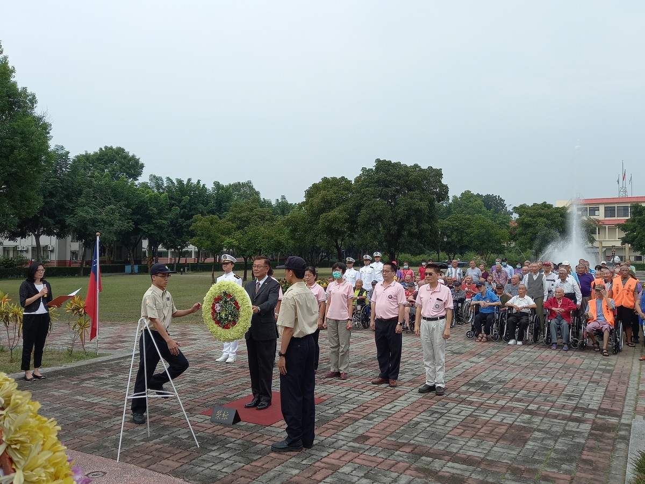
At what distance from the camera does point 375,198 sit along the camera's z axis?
36125 mm

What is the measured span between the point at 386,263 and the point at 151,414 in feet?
14.3

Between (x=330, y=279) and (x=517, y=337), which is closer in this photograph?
(x=517, y=337)

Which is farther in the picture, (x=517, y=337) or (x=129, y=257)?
(x=129, y=257)

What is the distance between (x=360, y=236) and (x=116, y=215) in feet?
88.3

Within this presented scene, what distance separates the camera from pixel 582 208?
7725 centimetres

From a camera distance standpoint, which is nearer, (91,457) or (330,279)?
(91,457)

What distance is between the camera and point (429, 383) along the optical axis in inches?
322

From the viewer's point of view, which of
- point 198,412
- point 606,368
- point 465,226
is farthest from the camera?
point 465,226

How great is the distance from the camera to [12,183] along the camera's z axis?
84.5ft

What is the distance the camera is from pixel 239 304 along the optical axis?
263 inches

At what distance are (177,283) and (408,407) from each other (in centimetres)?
3530

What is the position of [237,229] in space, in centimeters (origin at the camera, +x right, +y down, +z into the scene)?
(-862, -123, 5219)

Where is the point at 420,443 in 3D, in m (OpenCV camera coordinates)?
(1.12, 2.31, 5.88)

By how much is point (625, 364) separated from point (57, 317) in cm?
1246

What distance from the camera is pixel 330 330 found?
9312 millimetres

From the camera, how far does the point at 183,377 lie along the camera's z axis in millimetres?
9117

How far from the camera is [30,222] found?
47.2 meters

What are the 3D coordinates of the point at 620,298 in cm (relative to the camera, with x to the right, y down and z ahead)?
(722, 136, 1245)

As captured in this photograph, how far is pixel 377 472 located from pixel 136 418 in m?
3.27

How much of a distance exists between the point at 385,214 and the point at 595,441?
29081mm

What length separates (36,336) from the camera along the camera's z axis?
8.73 meters

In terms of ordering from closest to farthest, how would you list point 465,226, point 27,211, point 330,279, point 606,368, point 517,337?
point 606,368 → point 517,337 → point 330,279 → point 27,211 → point 465,226
